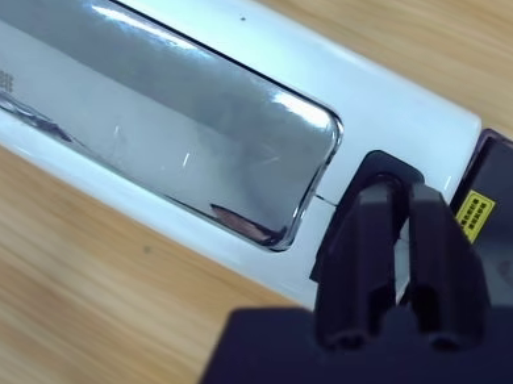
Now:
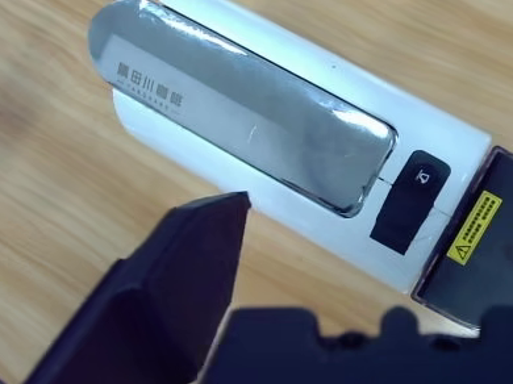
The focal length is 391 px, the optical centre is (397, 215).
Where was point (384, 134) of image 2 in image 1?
[322, 126]
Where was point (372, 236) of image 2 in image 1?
[313, 278]
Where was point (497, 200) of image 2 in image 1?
[489, 203]
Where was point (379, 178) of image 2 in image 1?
[317, 195]
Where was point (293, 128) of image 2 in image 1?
[181, 118]
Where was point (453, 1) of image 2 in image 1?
out of view
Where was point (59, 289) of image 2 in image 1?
out of view
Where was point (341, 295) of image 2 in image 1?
hidden
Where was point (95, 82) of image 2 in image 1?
out of view
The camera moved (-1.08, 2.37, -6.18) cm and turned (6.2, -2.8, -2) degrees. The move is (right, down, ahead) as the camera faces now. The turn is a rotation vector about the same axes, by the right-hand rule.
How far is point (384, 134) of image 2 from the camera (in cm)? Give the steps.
Same point in image 1: (322, 126)
Lens distortion: small
Without the rotation = (322, 126) rotated by (-6.2, 2.8, 2) degrees = (345, 168)
Disparity in x = 345 − 384 = -39 px
Pixels from centre = 345 − 397 = -52 px
Depth = (focal length × move right − pixels from centre × move ahead) ÷ disparity = (391 × (-1.08) − (-52) × (-6.18)) ÷ (-39) = (-422.28 − 321.36) ÷ (-39) = -743.64 ÷ (-39) = 19.1 cm
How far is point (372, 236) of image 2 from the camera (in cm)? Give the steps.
Same point in image 1: (313, 278)
Lens distortion: small
Without the rotation = (313, 278) rotated by (-6.2, 2.8, 2) degrees = (328, 319)
Disparity in y = 319 − 236 = 83 px
Pixels from centre = 319 − 215 = 104 px
Depth = (focal length × move down − pixels from centre × move ahead) ÷ disparity = (391 × 2.37 − 104 × (-6.18)) ÷ 83 = (926.67 − (-642.72)) ÷ 83 = 1569.39 ÷ 83 = 18.9 cm
